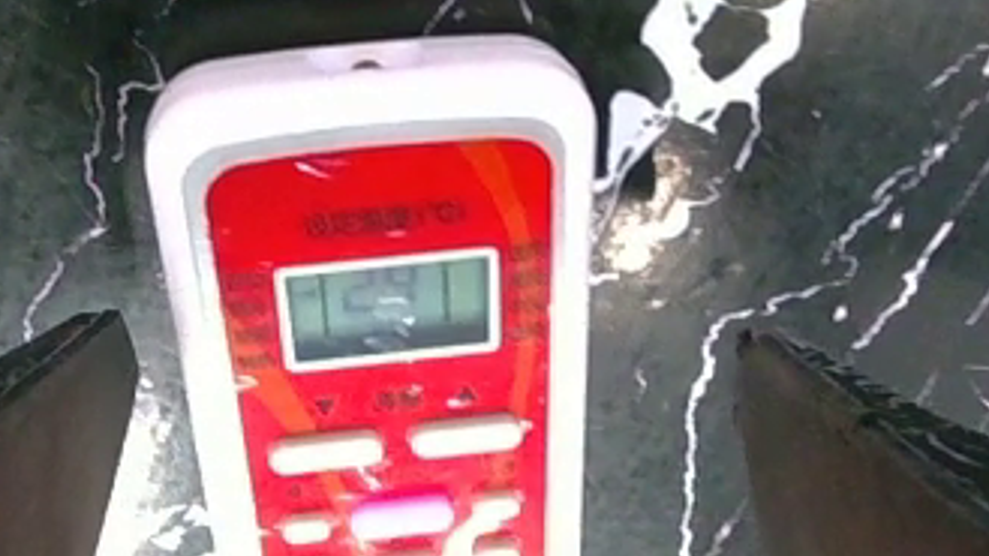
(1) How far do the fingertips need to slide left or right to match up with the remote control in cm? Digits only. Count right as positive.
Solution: -0.6
